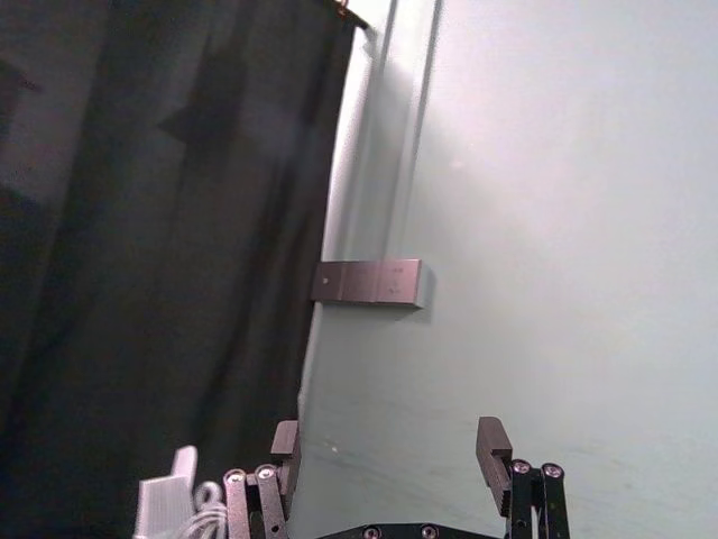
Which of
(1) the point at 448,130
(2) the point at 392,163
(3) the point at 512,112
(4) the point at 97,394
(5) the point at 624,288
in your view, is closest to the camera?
(5) the point at 624,288

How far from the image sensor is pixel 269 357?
3.003ft

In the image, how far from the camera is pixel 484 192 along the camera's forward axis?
0.819 m

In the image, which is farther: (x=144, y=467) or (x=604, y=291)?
(x=144, y=467)

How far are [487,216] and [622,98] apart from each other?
0.282 metres

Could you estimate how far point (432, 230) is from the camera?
2.841 ft

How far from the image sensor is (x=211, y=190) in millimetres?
878

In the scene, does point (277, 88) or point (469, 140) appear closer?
point (469, 140)

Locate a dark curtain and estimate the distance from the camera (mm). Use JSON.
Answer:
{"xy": [168, 226], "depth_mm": 827}

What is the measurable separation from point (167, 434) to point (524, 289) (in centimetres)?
68.5

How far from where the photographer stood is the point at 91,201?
74.1 centimetres

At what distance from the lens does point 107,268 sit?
0.760m

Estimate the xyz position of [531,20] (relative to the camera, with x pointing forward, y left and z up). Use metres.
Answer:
(0.850, -0.336, 0.485)

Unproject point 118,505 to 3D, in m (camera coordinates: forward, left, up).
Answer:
(0.752, 0.412, -0.405)

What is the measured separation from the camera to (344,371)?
2.961 ft

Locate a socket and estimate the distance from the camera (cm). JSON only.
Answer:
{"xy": [371, 282], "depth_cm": 87.2}

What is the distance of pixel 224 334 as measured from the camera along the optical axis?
0.876m

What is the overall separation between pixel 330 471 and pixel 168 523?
0.634 m

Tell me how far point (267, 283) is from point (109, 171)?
357 mm
